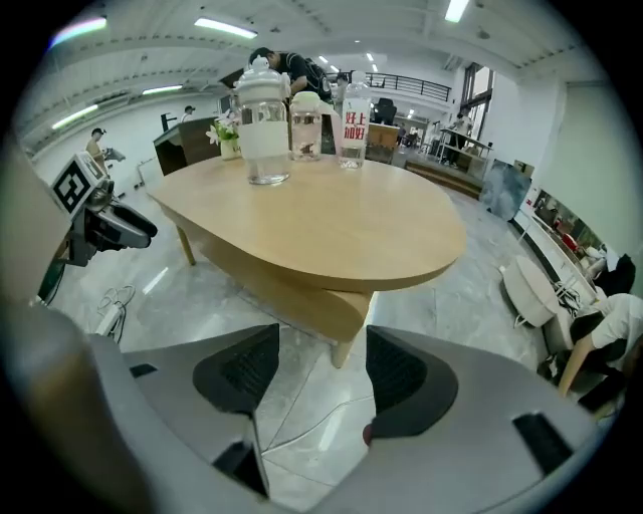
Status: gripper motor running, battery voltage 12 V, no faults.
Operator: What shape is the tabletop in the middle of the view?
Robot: It is rounded, roughly oval.
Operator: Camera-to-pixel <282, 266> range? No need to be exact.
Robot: 4 inches
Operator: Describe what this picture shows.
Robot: A fisheye view from a gripper shows clear bottles and a small plant on a light wooden table in a large bright room, with several people around and another robotic device at the left.
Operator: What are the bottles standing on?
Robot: They are standing on a light wooden table.
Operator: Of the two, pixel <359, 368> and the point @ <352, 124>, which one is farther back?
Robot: Pixel <359, 368>
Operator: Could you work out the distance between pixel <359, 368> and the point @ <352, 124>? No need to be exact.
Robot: 25 inches
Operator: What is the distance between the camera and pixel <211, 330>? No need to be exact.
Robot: 18 inches
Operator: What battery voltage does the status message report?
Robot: The reported battery voltage is 12 V.
